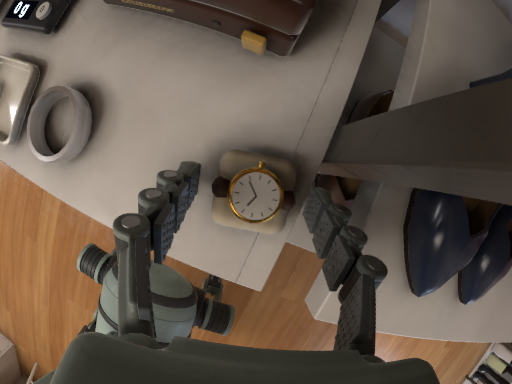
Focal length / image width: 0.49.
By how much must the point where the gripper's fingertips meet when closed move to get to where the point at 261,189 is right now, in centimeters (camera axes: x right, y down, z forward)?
(0.4, -0.7, -0.8)

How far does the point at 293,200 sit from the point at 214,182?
5.0cm

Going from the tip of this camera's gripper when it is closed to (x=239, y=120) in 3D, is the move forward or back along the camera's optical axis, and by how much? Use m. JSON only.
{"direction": "forward", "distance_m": 0.023}

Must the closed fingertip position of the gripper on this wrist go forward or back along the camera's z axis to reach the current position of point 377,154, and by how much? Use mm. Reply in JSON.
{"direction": "back", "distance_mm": 37}

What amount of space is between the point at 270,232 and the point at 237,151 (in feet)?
0.181

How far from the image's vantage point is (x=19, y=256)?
3.384 feet

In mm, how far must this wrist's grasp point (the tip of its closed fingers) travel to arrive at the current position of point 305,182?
51

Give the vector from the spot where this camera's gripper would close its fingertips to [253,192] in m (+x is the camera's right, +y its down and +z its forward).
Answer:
(0.000, -0.005, -0.008)

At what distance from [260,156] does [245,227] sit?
0.045 meters

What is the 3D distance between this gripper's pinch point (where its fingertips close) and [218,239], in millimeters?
51

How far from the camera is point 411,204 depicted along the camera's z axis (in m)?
0.156

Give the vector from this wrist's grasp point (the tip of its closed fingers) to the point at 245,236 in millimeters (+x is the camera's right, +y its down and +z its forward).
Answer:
(-7, 28, 33)

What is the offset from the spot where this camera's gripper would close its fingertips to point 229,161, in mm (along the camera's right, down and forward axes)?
(-15, -24, -1)

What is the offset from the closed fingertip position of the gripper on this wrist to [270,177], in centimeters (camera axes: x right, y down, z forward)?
(0.9, -1.4, -0.8)

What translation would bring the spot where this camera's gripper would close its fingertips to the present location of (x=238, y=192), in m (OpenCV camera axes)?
(-0.009, -0.005, -0.009)

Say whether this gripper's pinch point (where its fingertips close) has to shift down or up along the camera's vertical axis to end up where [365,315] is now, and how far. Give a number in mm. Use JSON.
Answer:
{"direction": "down", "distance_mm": 36}

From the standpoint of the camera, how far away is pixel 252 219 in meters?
0.143

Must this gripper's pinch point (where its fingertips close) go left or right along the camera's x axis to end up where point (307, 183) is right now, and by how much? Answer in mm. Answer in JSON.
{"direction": "right", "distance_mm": 39}

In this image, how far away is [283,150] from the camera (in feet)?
0.582

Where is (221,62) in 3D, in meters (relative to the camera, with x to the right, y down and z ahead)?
(-0.026, -0.096, 0.166)
